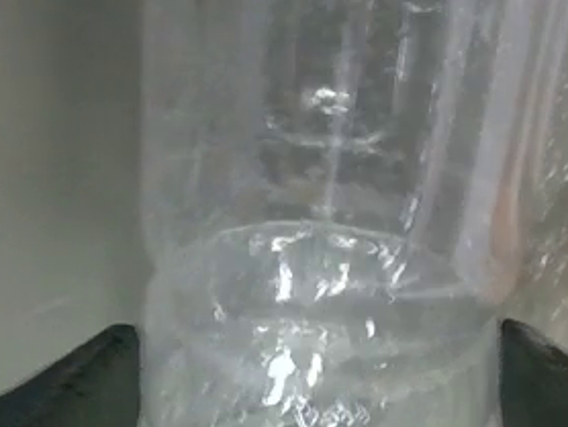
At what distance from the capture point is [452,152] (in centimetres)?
14.6

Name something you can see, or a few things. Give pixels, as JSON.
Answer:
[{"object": "clear bottle", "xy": [342, 56]}]

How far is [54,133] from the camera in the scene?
0.159 m

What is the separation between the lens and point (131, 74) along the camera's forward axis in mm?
154

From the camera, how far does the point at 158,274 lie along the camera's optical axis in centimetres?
17.0

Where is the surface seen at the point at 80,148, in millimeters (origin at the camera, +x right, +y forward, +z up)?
(-40, 160, 13)

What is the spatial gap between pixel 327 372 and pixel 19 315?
8.6 cm

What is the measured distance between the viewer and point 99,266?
0.170 metres

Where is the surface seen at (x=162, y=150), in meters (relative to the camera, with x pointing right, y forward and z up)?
(-0.024, 0.160, 0.012)

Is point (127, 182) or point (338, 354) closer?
point (338, 354)

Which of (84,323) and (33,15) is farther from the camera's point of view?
(84,323)

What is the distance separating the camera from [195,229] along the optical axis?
161mm

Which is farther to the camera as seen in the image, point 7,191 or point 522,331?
point 7,191

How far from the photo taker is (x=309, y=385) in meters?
0.119

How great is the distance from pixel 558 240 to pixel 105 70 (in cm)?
9.8

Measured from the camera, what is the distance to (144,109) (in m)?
0.157

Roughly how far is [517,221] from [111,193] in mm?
84
